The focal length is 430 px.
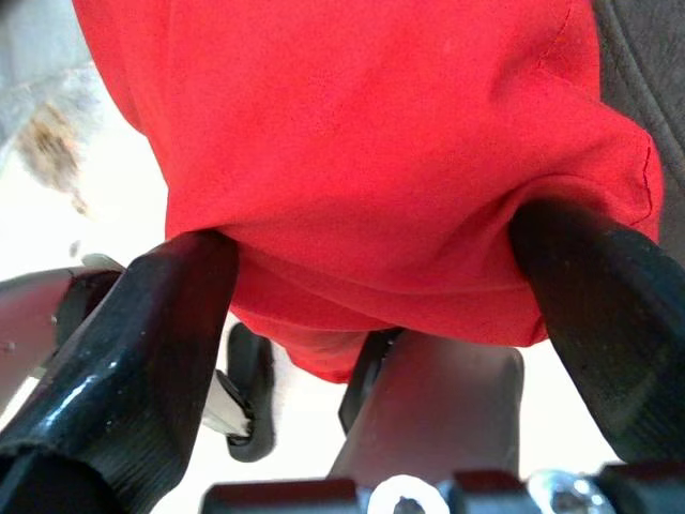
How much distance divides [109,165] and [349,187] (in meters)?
0.780

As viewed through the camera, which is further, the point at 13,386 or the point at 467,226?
the point at 13,386

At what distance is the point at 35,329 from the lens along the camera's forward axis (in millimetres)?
306

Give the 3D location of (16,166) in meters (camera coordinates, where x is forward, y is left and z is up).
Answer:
(0.832, 0.632, 0.175)

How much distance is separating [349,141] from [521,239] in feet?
0.139

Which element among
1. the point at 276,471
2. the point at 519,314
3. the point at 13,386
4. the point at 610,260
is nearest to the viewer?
the point at 610,260

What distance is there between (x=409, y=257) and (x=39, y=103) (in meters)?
0.988

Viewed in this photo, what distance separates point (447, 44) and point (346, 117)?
21mm

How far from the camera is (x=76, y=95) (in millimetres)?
780

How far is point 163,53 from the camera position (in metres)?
0.091

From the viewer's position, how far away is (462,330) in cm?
10.3

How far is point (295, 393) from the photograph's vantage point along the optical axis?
1.963 ft

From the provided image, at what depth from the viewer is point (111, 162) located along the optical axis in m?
0.731

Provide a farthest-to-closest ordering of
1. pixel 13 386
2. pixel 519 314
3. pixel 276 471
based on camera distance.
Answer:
pixel 276 471 > pixel 13 386 > pixel 519 314

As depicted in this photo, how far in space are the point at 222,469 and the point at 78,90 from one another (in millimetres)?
702

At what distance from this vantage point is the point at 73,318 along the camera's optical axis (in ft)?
1.058

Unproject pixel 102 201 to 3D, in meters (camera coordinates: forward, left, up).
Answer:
(0.733, 0.410, 0.093)

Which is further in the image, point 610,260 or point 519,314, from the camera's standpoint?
point 519,314

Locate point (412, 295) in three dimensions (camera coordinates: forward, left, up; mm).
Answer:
(95, -16, -9)

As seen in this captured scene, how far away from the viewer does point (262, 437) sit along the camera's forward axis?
587 millimetres

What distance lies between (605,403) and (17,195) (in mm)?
1017

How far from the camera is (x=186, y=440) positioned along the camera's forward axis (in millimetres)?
70
